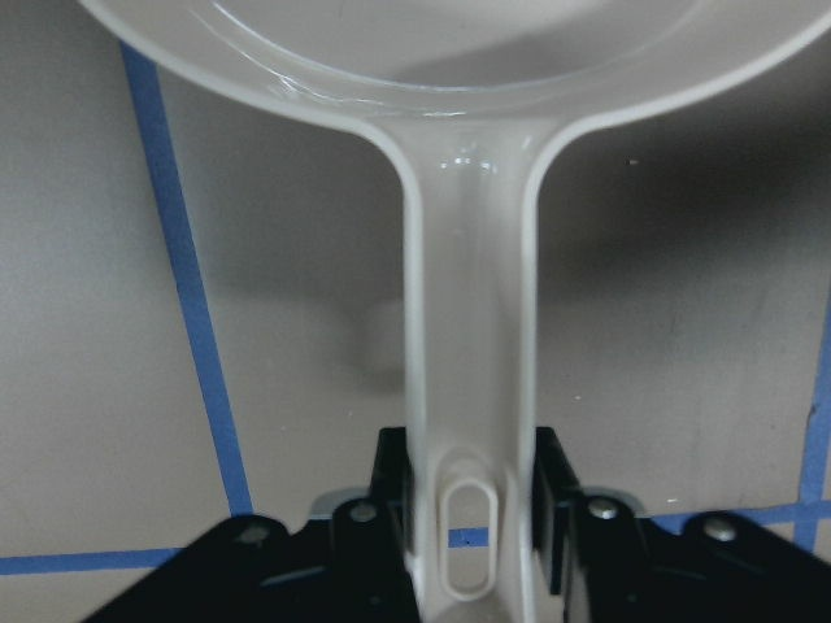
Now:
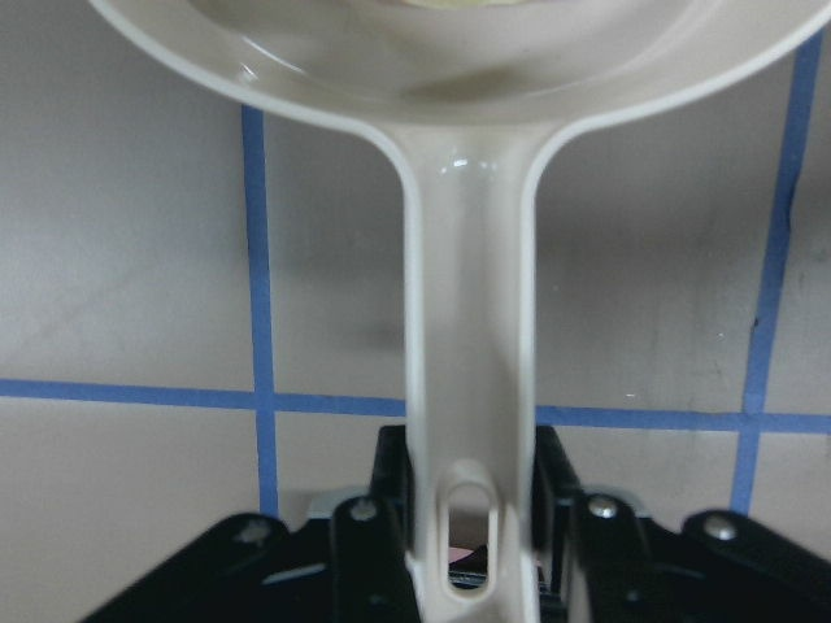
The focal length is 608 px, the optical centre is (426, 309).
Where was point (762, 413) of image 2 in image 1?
[820, 501]
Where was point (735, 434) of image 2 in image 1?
[790, 524]
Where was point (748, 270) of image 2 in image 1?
[805, 356]
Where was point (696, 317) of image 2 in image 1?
[745, 412]
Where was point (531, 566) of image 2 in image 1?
moved
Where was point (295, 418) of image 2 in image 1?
hidden
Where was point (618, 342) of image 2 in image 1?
[656, 447]
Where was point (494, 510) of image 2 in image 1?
moved
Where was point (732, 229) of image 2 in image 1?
[786, 313]
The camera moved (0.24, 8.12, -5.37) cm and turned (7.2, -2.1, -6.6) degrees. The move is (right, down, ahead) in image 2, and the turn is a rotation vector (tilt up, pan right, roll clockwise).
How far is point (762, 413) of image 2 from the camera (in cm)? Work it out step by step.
Same point in image 1: (820, 501)
Lens distortion: small
With the camera's turn undone = (820, 501) rotated by (-7.2, 2.1, 6.6) degrees = (844, 645)
Parallax in y = 645 - 413 = 232 px
Pixels from centre = 645 - 309 = 336 px
Depth = (focal length * move down - pixels from centre * move ahead) / parallax = (608 * 8.12 - 336 * (-5.37)) / 232 = (4936.96 - (-1804.32)) / 232 = 6741.28 / 232 = 29.1 cm
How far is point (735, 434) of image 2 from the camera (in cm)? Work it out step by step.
Same point in image 1: (790, 524)
Lens distortion: small
With the camera's turn undone = (790, 524) rotated by (-7.2, 2.1, 6.6) degrees = (810, 667)
Parallax in y = 667 - 434 = 233 px
Pixels from centre = 667 - 309 = 358 px
Depth = (focal length * move down - pixels from centre * move ahead) / parallax = (608 * 8.12 - 358 * (-5.37)) / 233 = (4936.96 - (-1922.46)) / 233 = 6859.42 / 233 = 29.4 cm
